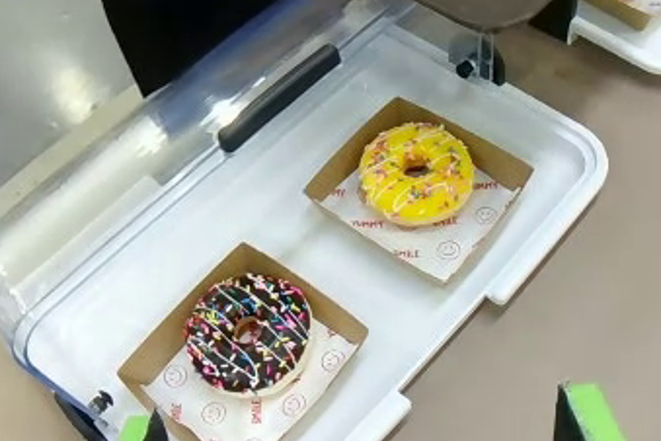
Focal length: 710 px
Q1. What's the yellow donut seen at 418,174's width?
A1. 9.3 cm

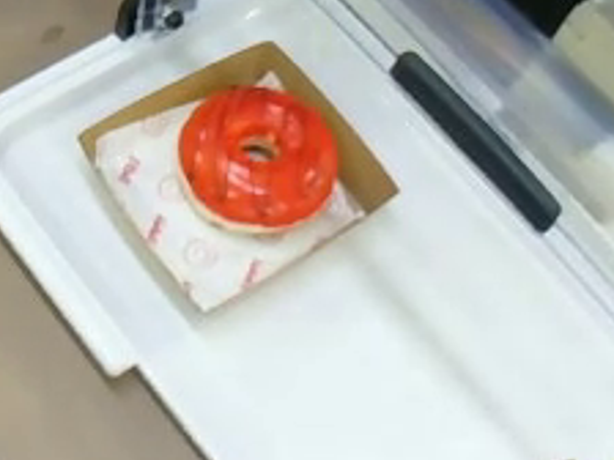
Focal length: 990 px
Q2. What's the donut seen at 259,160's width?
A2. 9.1 cm

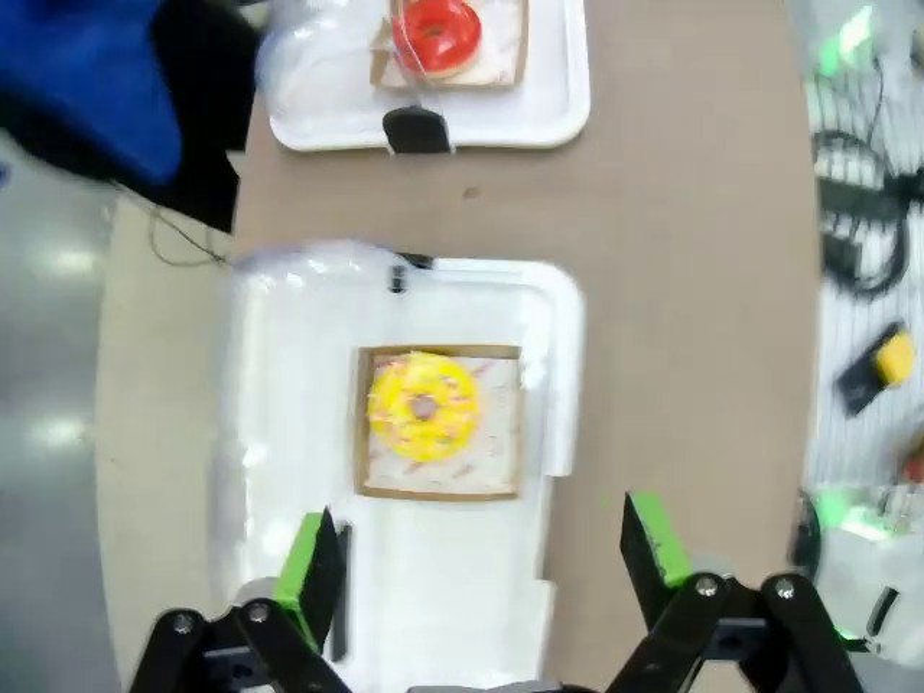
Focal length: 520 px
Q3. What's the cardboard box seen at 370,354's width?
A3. 14.3 cm

